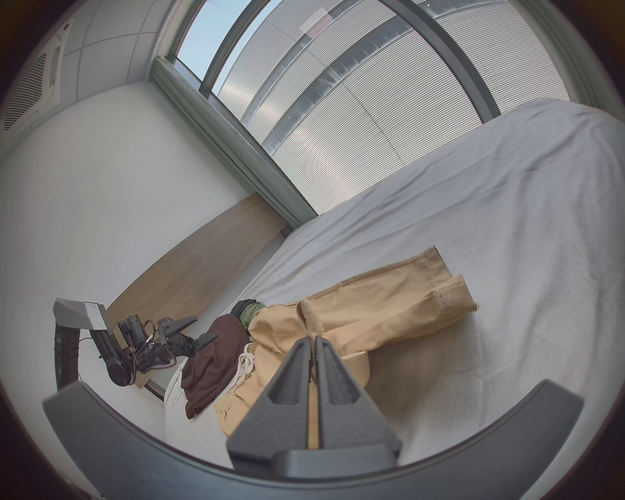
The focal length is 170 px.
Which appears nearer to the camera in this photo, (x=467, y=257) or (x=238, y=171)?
(x=467, y=257)

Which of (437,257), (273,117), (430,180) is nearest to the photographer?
(437,257)

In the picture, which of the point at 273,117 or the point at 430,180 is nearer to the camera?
the point at 430,180

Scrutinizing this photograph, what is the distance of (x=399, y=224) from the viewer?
385 millimetres

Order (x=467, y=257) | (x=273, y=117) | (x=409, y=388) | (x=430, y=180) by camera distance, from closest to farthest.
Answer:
(x=409, y=388)
(x=467, y=257)
(x=430, y=180)
(x=273, y=117)

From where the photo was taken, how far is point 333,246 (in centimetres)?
56.3

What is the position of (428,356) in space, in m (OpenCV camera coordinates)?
(0.122, 0.111, 0.137)

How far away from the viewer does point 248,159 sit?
1133 mm

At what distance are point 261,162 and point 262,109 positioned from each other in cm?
43.2

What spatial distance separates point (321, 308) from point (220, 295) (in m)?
0.841

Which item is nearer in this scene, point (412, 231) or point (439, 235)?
point (439, 235)

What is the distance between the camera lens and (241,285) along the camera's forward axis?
3.359 feet

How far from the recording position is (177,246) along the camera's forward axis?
842 mm

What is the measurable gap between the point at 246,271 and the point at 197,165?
3.150ft

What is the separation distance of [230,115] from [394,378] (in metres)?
1.765

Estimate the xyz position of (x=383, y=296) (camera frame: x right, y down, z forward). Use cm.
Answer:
(11.0, 7.0, 24.3)

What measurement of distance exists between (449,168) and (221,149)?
5.011 feet

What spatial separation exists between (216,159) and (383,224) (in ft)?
4.915

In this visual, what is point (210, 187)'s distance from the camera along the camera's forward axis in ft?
3.758

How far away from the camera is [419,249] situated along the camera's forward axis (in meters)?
0.271

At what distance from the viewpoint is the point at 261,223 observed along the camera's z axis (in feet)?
4.177

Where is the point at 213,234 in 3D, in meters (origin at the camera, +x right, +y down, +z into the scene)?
(-0.649, -0.104, 1.014)

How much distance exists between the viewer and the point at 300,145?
108.1cm
